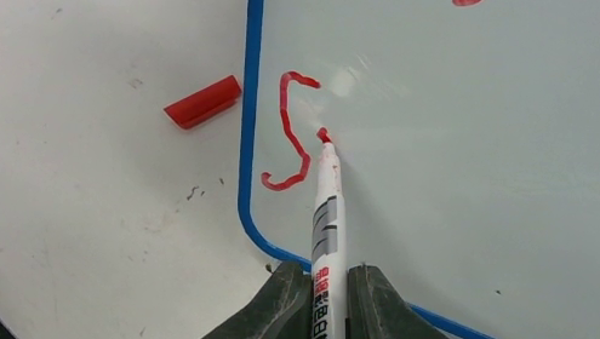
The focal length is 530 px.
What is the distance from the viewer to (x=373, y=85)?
6.99 inches

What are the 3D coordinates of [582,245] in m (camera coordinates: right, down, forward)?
(0.091, 0.024, 0.161)

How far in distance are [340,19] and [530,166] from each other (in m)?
0.077

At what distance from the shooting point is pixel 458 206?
17.8 centimetres

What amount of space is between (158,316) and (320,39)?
0.154 meters

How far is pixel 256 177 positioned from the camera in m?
0.218

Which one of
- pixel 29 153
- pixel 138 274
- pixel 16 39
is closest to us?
pixel 138 274

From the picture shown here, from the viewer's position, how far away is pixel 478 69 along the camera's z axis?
0.158 m

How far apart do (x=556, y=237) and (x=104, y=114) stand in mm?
251

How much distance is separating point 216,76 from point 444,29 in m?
0.175

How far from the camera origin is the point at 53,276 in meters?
0.273

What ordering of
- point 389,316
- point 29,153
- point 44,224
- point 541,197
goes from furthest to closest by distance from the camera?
1. point 29,153
2. point 44,224
3. point 541,197
4. point 389,316

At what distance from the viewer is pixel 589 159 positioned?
15.1 centimetres

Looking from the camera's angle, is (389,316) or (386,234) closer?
(389,316)

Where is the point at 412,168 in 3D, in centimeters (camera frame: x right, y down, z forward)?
(3.9, 0.0, 18.2)

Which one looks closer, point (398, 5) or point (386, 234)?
point (398, 5)

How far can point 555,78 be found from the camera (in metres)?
0.148

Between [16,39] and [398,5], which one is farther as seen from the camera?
[16,39]

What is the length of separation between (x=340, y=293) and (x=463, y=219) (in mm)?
71

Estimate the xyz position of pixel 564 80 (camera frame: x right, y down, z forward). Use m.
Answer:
(0.076, -0.026, 0.147)

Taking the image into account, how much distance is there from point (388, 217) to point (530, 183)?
0.053m

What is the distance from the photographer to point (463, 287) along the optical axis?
0.189m

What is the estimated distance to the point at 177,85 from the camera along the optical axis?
0.312m
